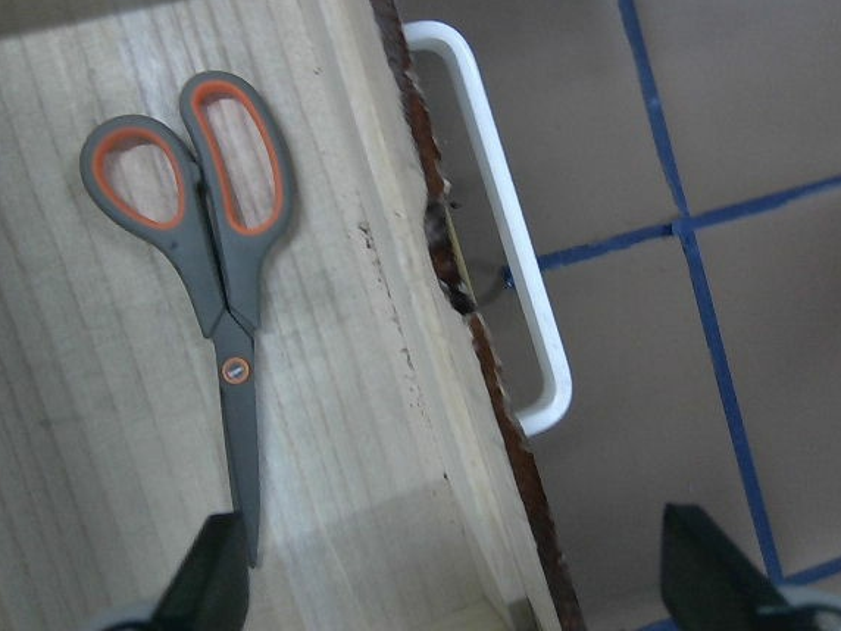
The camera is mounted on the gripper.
fingertips to the drawer seen at 77,458 under 10cm? (yes/no)
=> No
